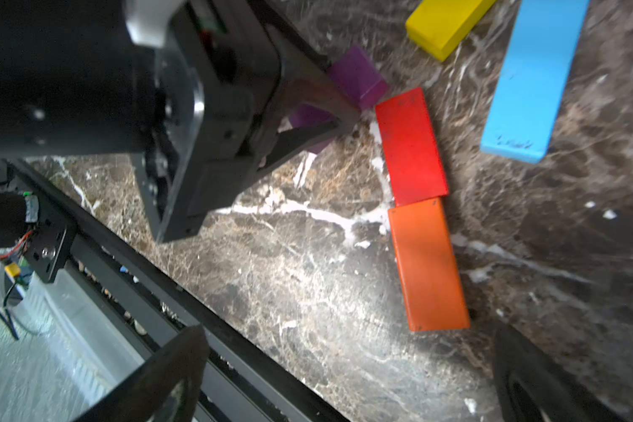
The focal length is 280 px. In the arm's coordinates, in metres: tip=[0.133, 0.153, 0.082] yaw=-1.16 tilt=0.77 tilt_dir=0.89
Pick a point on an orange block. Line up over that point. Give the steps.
Orange block: at (428, 264)
Spot straight below the gripper: (399, 298)
Offset right in the image ≈ 0.019 m
Offset up in the image ≈ 0.020 m
Image right, in the arm's axes = (cos(yaw), sin(yaw)) = (cos(-1.16), sin(-1.16)) = (0.399, -0.917)
Image up, in the arm's axes = (-sin(yaw), cos(yaw)) = (0.917, 0.399)
Move = offset right * image right + offset up * image up = 0.019 * (0.399, -0.917) + 0.020 * (0.917, 0.399) = (0.026, -0.009) m
New position = tip + move = (0.133, 0.153) + (0.026, -0.009) = (0.159, 0.144) m
Distance to move = sqrt(0.026^2 + (-0.009)^2) = 0.028 m
Already lined up (within 0.02 m)? 0.028 >= 0.02, so no
